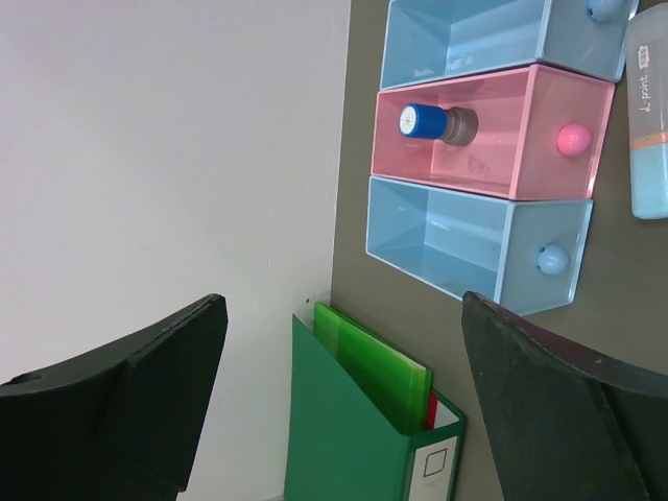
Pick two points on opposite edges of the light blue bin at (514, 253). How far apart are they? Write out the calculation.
Actual size ~ 18.1 cm
Edge pixels: (367, 236), (580, 260)
Apparent size = sqrt((580 - 367)**2 + (260 - 236)**2) = 214 px
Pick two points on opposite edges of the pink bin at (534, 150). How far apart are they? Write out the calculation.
Actual size ~ 18.4 cm
Edge pixels: (377, 106), (602, 145)
Apparent size = sqrt((602 - 377)**2 + (145 - 106)**2) = 228 px
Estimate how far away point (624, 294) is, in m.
0.252
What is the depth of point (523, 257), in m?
0.245
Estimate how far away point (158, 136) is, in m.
0.472
